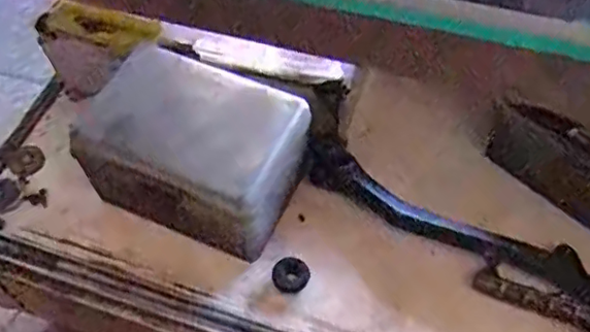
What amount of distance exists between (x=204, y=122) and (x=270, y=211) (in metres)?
0.07

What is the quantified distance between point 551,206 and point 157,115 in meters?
0.24

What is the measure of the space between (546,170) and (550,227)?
0.111 ft

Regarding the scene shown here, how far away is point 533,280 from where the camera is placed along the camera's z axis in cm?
34.6

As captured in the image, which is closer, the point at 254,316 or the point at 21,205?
the point at 254,316

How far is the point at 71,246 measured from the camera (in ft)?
1.25

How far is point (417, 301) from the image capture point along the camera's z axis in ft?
1.17

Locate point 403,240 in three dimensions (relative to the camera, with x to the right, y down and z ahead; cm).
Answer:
(6.4, 4.4, 37.3)

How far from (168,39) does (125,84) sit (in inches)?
1.73

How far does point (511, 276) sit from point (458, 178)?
0.07 m

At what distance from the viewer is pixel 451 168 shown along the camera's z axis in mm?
393

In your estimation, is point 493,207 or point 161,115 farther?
point 493,207

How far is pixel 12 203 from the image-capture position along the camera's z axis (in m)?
0.40

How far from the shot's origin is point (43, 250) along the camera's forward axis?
379 millimetres

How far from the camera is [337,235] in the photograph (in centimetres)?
37.6

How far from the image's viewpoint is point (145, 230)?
391 mm

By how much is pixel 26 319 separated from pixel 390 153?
33.1 centimetres

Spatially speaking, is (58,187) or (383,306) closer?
(383,306)

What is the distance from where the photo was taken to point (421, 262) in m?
0.37

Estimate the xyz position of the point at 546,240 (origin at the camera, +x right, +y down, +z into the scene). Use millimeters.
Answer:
(150, 45, 376)

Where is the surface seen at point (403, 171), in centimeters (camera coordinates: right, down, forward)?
(6.9, 0.4, 40.0)
